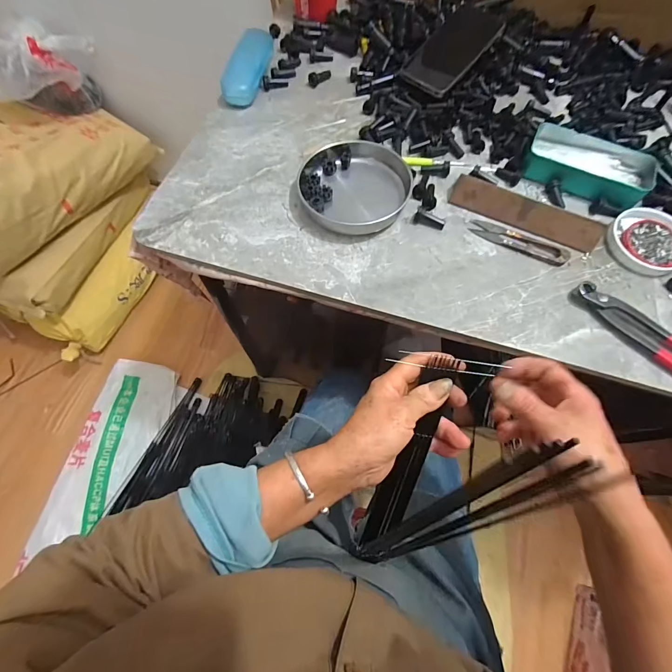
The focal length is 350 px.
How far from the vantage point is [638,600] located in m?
0.25

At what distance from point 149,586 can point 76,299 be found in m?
1.09

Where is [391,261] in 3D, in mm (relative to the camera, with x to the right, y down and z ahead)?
(67, -90, 426)

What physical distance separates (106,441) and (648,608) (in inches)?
49.10

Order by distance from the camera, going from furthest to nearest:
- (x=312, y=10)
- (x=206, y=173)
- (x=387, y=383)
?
(x=312, y=10) > (x=206, y=173) > (x=387, y=383)

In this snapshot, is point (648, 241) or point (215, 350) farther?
point (215, 350)

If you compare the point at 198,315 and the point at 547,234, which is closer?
the point at 547,234

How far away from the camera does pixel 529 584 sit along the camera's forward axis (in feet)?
3.19

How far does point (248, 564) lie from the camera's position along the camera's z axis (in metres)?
0.27

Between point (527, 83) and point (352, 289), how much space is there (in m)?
0.49

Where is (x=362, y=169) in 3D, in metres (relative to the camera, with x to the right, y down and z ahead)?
(0.039, -0.241, 0.512)

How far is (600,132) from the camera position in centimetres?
51.0

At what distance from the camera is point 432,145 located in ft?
1.61

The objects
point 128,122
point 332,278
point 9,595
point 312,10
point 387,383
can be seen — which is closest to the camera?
point 9,595

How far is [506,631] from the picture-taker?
93.5 cm

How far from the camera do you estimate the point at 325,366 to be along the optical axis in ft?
3.67

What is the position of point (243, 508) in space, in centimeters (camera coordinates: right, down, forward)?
(-7.0, 12.9, 26.5)

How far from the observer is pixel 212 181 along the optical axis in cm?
47.6

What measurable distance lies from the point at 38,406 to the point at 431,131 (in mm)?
1445

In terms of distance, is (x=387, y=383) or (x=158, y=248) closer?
(x=387, y=383)

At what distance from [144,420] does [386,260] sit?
40.25 inches

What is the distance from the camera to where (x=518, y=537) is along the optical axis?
1016 millimetres

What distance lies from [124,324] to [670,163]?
1406mm
